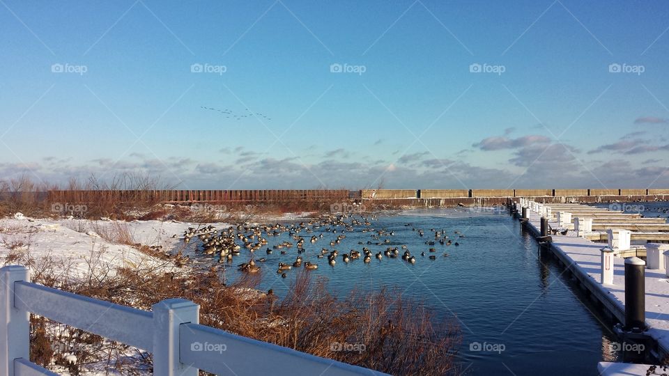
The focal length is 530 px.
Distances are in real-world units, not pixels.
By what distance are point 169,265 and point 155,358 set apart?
40.7 ft

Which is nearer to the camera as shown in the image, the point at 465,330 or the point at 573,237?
the point at 465,330

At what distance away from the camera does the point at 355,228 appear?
35531mm

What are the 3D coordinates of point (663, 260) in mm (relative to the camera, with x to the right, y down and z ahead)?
(8620, 1910, 13984)

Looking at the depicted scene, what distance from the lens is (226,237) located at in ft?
83.6

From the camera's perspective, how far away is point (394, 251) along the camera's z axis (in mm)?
21047

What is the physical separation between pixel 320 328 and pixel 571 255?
13.4 meters

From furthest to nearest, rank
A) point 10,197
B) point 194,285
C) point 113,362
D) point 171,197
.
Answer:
point 171,197, point 10,197, point 194,285, point 113,362

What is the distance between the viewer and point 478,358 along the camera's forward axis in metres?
9.16

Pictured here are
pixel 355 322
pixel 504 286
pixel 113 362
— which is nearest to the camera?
pixel 113 362

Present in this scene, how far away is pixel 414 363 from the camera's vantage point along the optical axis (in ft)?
24.4

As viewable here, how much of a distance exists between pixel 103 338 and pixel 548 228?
22086mm

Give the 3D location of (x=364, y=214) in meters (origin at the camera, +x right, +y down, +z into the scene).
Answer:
(3.30, 2.84, 57.97)

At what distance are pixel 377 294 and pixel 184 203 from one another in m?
48.8

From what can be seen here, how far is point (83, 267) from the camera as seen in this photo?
1180 cm

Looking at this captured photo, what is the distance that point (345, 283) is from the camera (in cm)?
1501

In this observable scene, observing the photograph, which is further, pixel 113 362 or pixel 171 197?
pixel 171 197

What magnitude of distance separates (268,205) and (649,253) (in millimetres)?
46632

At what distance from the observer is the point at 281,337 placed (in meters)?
6.72

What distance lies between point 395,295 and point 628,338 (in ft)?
16.7

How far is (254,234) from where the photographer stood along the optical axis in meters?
29.6

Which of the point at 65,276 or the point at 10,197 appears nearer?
the point at 65,276

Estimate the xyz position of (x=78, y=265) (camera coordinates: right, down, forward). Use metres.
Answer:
(-5.67, 1.72, 11.80)
